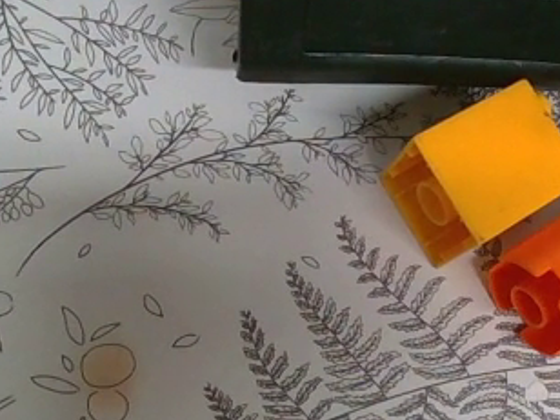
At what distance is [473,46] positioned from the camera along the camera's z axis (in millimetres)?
181

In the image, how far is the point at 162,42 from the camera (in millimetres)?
207

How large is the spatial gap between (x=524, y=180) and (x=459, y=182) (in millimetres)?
18

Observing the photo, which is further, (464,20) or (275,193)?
(275,193)

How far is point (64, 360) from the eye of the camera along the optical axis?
7.07 inches

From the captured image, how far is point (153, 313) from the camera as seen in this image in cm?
18.6

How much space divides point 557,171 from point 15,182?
13.9cm

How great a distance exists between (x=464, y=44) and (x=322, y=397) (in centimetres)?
9.9

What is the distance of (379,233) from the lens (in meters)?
0.200

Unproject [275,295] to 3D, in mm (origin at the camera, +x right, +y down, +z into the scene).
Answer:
(-1, 23, 191)

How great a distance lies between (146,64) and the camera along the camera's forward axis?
0.204 m

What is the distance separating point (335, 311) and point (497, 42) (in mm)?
83

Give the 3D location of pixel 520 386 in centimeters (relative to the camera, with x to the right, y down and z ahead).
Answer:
(6.9, 5.0, 19.3)

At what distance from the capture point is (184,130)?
7.89 inches

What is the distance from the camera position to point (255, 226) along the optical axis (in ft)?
0.642

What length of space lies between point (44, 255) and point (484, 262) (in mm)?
119

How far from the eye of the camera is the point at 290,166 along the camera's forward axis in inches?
7.94

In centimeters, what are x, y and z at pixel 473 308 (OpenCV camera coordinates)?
(5.6, 2.8, 19.7)

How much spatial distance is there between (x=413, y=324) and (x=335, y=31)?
0.081 meters

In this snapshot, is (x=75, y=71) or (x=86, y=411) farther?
(x=75, y=71)

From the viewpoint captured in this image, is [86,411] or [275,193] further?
[275,193]
